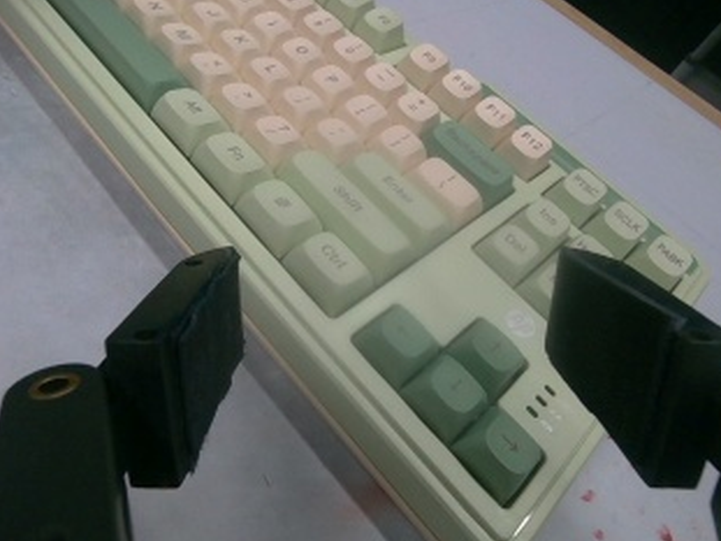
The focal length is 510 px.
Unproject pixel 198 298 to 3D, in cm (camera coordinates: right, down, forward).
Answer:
(-2.5, 0.4, 7.7)

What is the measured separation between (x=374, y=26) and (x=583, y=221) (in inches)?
4.70

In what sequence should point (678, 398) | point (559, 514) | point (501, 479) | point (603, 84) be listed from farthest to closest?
point (603, 84)
point (559, 514)
point (501, 479)
point (678, 398)

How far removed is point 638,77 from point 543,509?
359 mm

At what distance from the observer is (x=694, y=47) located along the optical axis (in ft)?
4.502

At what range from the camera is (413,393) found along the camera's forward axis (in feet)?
0.432

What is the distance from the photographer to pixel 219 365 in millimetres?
84

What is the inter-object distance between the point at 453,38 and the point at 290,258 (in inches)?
9.38

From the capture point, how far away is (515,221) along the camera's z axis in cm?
17.6

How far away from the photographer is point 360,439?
0.440 feet

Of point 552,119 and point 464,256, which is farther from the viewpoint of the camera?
point 552,119

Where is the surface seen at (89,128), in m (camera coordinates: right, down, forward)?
(-0.096, -0.050, 0.176)

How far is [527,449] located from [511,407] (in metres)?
0.014

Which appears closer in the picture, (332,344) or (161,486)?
(161,486)

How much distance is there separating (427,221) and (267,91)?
7.6cm

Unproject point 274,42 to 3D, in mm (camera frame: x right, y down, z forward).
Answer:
(-34, -90, 199)

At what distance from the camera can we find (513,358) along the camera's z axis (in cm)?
14.2

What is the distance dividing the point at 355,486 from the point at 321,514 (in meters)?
0.012

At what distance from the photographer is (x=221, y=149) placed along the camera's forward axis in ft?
0.509

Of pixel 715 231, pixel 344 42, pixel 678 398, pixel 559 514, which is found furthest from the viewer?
pixel 715 231

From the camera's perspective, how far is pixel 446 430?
0.128 meters

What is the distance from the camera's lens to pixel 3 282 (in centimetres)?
13.9

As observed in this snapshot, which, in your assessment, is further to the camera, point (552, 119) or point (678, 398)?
point (552, 119)
